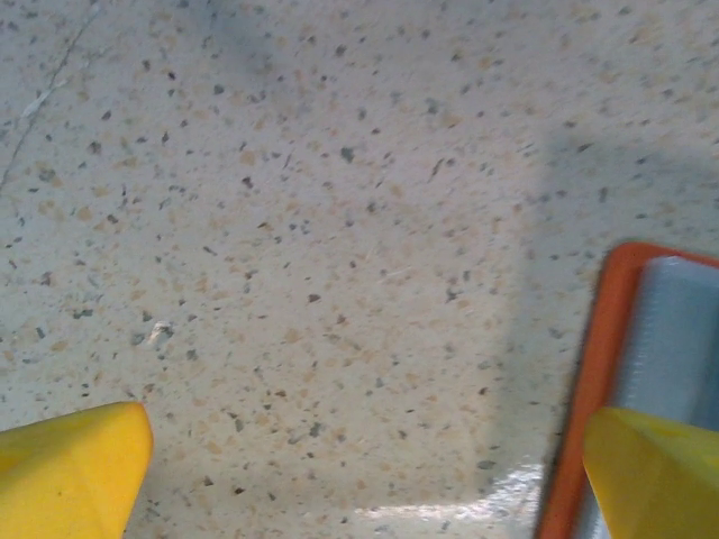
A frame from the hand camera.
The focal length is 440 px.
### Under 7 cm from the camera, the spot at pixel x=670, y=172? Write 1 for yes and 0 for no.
0

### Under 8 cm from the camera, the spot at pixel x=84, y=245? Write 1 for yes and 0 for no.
0

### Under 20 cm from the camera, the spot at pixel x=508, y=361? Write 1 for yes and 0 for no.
1

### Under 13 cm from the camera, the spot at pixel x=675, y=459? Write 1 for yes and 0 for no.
1

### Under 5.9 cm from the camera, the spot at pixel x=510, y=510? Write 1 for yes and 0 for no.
0

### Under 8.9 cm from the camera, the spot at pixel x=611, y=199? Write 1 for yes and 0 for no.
0

